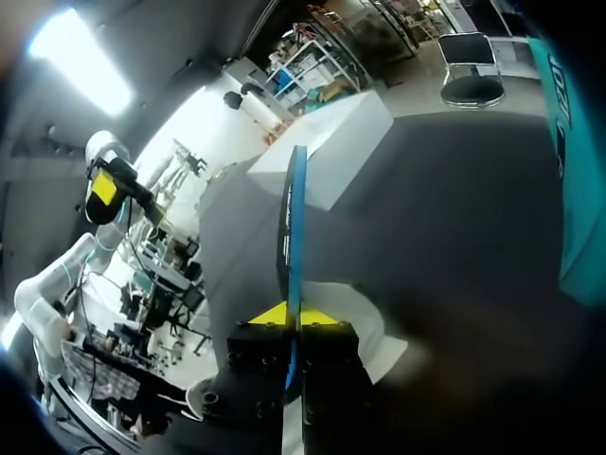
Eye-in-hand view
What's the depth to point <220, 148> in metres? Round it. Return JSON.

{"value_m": 4.0}

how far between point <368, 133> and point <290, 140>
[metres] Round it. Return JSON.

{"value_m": 0.2}

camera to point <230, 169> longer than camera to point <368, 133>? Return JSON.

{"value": true}

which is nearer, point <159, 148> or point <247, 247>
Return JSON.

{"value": "point <247, 247>"}

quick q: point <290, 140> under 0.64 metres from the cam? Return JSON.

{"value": true}

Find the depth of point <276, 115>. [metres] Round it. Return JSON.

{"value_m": 4.3}

